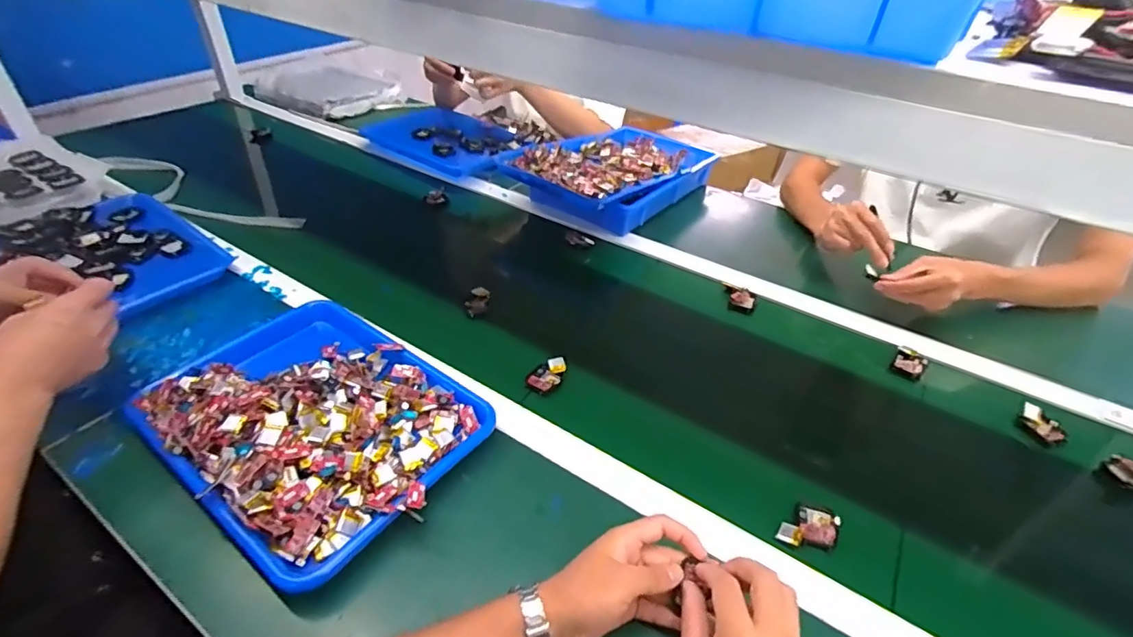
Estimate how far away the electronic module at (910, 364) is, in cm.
72.1
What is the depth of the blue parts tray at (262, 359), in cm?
58.9
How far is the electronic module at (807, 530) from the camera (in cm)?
52.5
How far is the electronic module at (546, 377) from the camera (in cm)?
67.3
